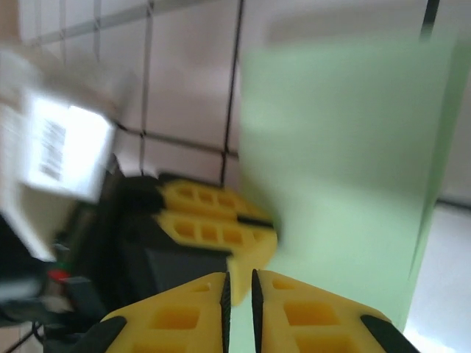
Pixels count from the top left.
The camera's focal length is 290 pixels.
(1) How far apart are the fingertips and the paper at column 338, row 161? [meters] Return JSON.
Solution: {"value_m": 0.078}
